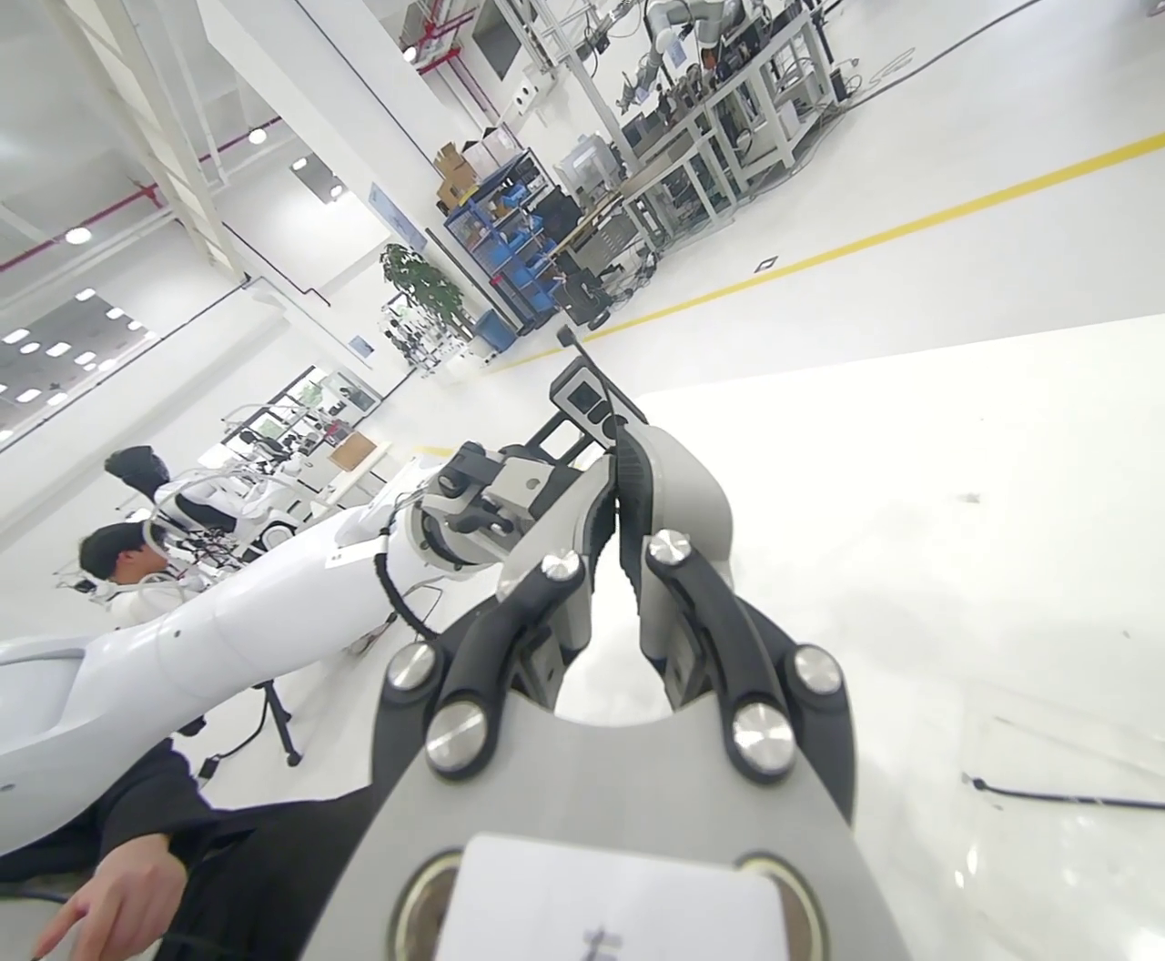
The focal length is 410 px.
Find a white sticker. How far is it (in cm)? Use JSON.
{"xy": [523, 899], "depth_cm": 4.5}
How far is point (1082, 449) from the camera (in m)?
0.276
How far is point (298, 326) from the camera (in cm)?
570.0
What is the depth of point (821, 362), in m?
1.590
